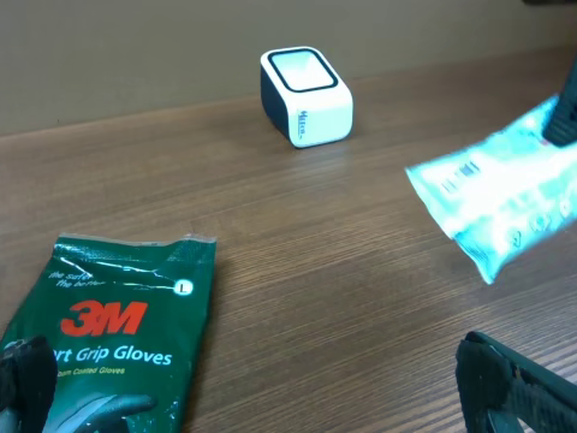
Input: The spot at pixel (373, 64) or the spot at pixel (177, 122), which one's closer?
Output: the spot at pixel (177, 122)
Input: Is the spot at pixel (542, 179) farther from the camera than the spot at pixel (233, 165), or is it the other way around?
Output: the spot at pixel (233, 165)
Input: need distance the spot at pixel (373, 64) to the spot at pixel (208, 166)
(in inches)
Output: 15.8 inches
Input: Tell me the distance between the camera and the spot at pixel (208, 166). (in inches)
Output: 17.7 inches
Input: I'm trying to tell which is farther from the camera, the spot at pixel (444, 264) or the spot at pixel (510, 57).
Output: the spot at pixel (510, 57)
